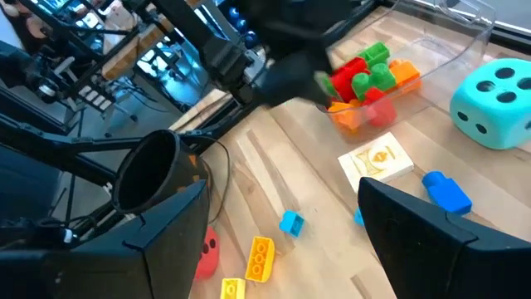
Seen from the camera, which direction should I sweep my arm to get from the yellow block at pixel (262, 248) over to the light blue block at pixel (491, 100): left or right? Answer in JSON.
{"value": "right"}
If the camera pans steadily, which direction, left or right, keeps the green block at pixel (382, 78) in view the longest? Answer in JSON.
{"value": "right"}
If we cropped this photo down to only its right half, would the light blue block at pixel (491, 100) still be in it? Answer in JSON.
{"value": "yes"}
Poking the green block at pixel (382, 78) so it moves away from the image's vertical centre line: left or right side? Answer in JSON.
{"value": "left"}
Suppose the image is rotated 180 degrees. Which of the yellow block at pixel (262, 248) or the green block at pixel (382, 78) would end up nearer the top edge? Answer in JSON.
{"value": "the yellow block"}
